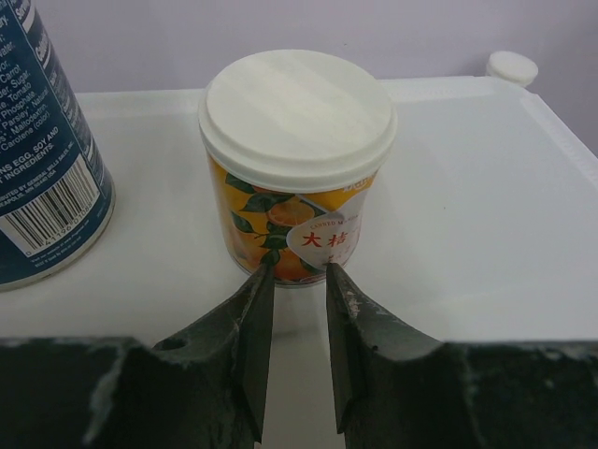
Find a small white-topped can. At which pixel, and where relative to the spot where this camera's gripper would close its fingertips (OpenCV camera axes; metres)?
(297, 141), offset (0.000, -0.043, -0.041)

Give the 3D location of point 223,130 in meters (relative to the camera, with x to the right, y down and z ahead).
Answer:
(-0.024, -0.028, 0.108)

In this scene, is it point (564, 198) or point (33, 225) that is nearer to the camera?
point (33, 225)

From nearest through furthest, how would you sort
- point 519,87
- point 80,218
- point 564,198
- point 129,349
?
1. point 129,349
2. point 80,218
3. point 564,198
4. point 519,87

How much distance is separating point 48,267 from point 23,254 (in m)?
0.01

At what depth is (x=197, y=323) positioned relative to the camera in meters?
0.09

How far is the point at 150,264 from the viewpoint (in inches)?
6.31

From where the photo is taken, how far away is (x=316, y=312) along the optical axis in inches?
6.05

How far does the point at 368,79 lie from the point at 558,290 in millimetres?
131

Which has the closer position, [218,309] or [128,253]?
[218,309]

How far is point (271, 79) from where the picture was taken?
0.409ft

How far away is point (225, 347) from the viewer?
0.07 meters

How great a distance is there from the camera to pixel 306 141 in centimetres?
10.8

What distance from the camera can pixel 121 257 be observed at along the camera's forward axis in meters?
0.16

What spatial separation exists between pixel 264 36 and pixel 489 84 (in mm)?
162

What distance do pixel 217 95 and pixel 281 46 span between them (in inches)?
6.07

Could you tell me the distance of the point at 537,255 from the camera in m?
0.18

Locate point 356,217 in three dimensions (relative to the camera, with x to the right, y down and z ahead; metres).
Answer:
(0.019, -0.002, 0.134)
